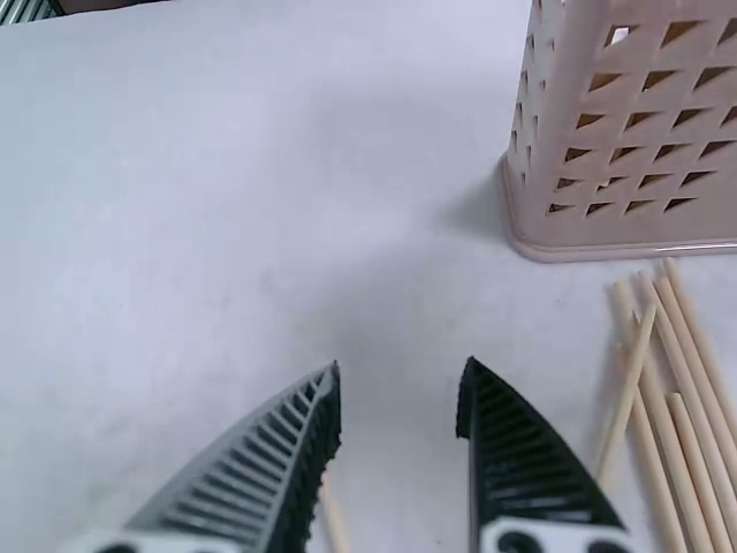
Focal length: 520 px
Point (372,495) appears at a camera distance of 21.7 cm.
From the lens, point (339,254) is about 28.3 cm away.
As for point (548,105) and point (16,378), the farther away is point (16,378).
